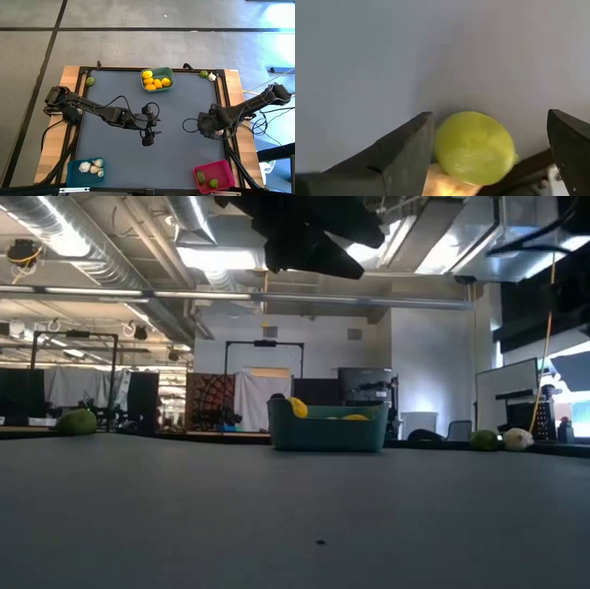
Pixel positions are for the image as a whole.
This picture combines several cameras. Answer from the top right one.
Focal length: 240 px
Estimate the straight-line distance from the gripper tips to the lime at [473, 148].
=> My estimate: 6.1 centimeters.
